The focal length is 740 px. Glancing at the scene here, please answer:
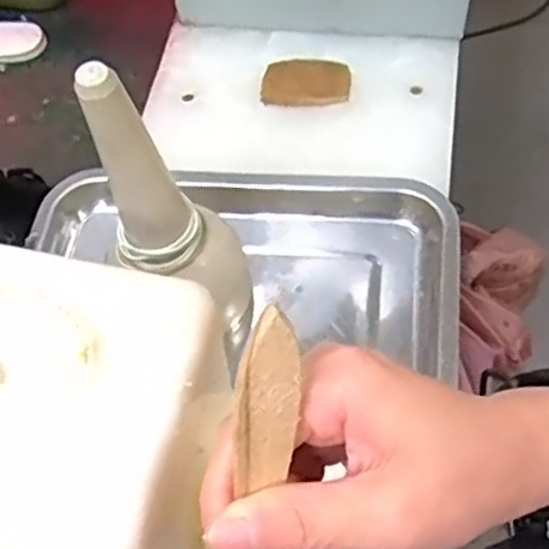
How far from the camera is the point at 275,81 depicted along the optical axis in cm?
59.6

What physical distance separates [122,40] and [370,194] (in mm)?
336

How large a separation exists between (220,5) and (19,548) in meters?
0.494

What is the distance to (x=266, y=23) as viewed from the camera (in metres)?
0.636

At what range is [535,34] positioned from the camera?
1798mm

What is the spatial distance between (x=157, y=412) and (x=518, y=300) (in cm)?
113.4

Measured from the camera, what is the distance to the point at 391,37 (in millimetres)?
626

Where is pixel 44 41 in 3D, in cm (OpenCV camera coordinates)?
(-21.8, -22.0, 72.5)

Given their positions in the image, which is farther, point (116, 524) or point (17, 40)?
point (17, 40)

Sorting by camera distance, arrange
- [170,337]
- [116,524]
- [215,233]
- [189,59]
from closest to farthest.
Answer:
[116,524], [170,337], [215,233], [189,59]

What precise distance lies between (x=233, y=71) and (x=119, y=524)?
1.475 ft

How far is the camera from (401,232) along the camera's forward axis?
19.98 inches

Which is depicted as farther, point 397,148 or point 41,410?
point 397,148

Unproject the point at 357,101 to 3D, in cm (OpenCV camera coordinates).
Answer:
(6.5, -13.5, 59.1)

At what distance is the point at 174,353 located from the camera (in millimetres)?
291

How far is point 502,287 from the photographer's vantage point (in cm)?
126.6

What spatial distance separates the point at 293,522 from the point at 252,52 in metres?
0.504

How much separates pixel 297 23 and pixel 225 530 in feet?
1.684

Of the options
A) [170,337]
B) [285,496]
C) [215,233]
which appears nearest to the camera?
[285,496]

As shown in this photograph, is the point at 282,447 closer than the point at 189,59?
Yes

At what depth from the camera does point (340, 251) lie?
51.5 centimetres

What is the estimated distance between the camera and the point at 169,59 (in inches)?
25.12

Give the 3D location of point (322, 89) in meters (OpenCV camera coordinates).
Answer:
(0.037, -0.144, 0.588)
